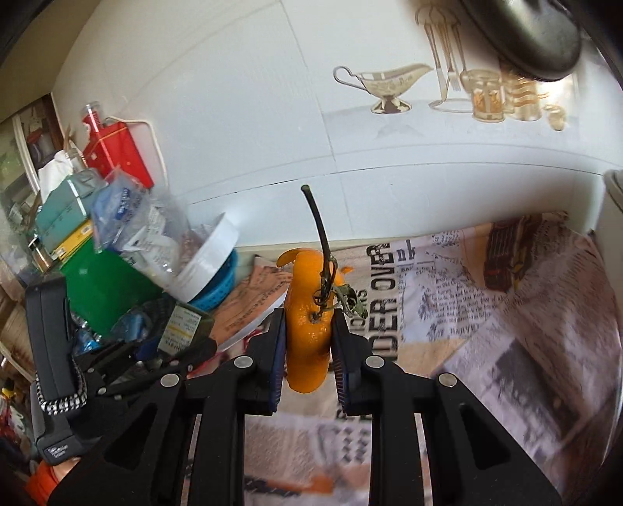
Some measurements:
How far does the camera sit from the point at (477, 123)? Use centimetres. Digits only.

23.1

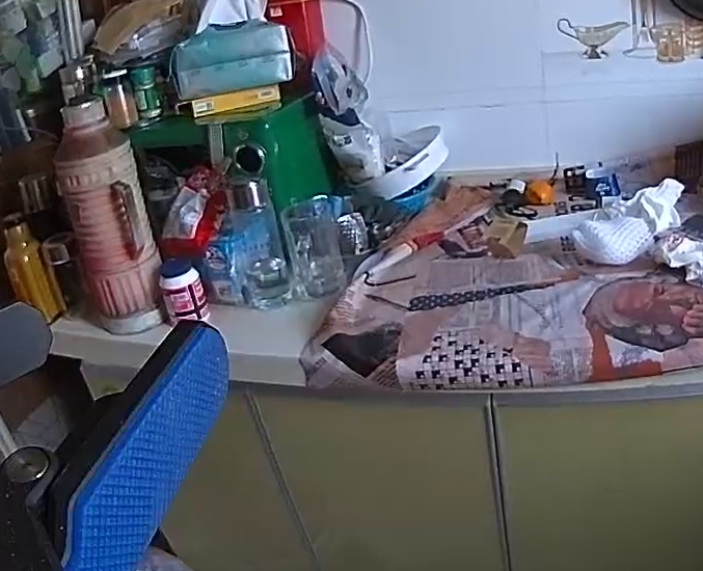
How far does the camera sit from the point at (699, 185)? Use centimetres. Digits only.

100.7

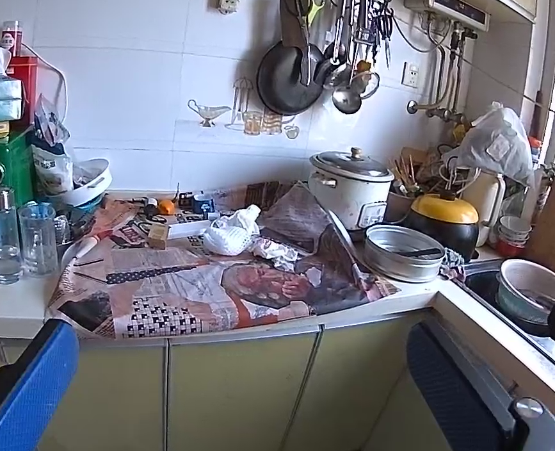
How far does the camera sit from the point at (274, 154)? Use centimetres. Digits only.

123.4

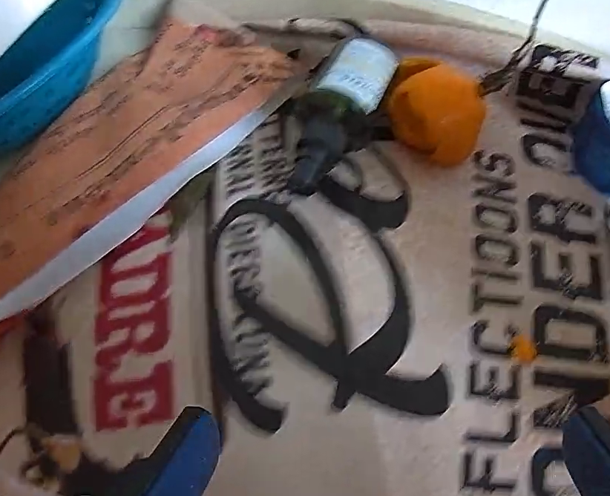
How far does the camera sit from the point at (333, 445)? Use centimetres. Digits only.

17.2

